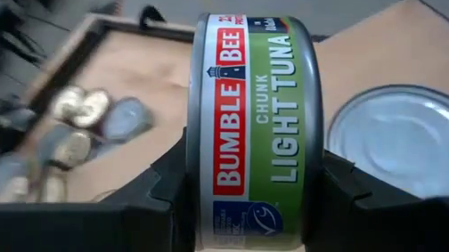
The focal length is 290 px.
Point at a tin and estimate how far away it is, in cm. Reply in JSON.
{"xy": [256, 126], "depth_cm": 7.4}
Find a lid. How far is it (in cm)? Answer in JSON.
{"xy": [410, 134], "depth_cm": 16.9}
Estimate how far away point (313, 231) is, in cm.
7.5
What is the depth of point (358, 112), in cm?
19.1
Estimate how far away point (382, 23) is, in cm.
26.0
